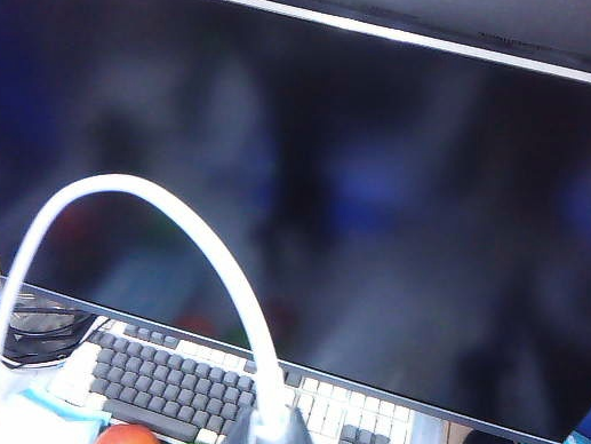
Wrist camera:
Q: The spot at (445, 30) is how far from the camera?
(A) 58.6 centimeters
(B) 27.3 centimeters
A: A
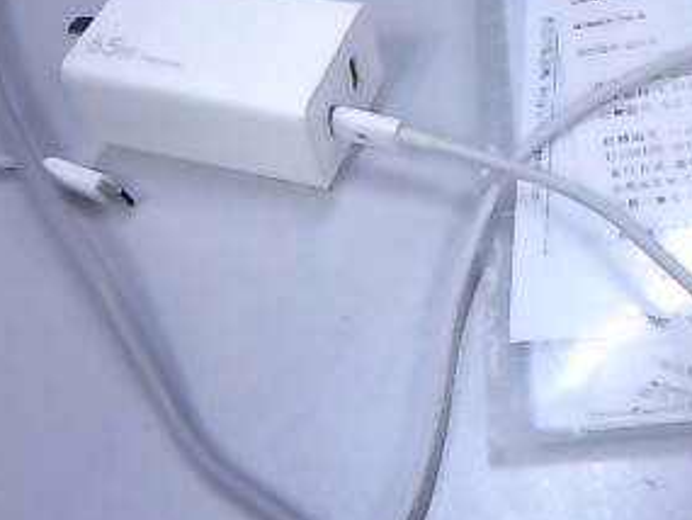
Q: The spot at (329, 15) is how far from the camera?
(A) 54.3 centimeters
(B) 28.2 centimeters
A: B
